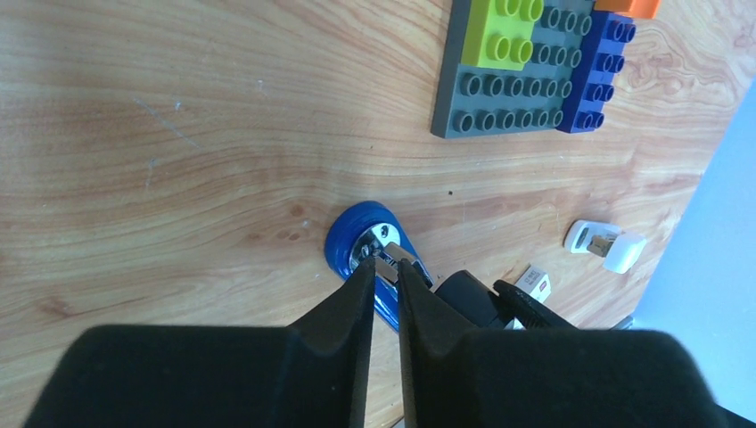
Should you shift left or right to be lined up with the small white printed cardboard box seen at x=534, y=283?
right
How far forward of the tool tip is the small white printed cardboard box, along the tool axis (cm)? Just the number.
7.4
